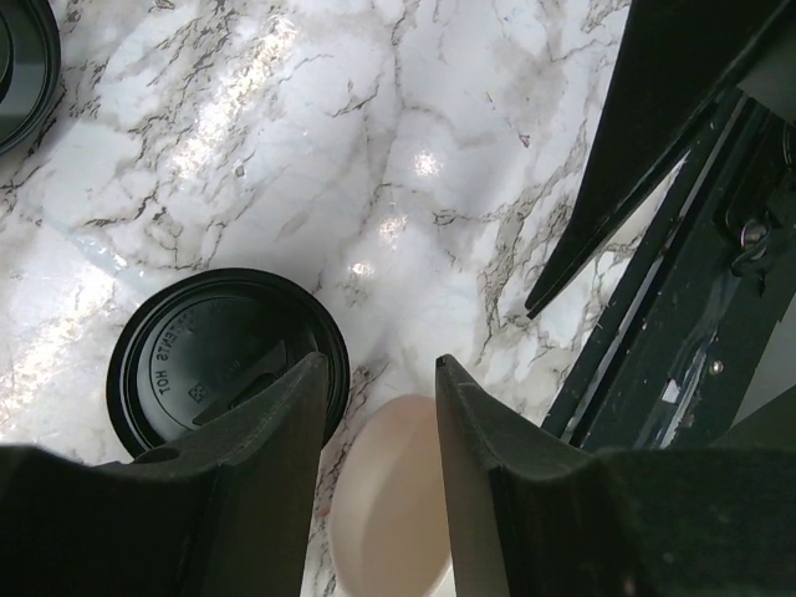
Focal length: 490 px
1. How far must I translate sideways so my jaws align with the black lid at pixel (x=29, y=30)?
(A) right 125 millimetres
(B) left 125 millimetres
(B) left 125 millimetres
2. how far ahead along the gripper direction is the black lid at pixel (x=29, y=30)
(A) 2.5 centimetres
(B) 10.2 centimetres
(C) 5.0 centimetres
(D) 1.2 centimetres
(B) 10.2 centimetres
